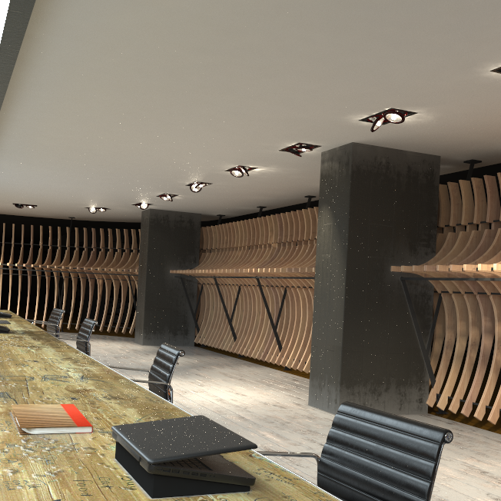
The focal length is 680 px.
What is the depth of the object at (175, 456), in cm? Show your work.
Opposite edges: (115, 457), (256, 447)
True size ≈ 34.7 cm
Apparent size = √((256 - 115)² + (457 - 447)²) = 141 px
Depth = focal length · true size / apparent size = 680 · 34.7 / 141 = 167.3 cm
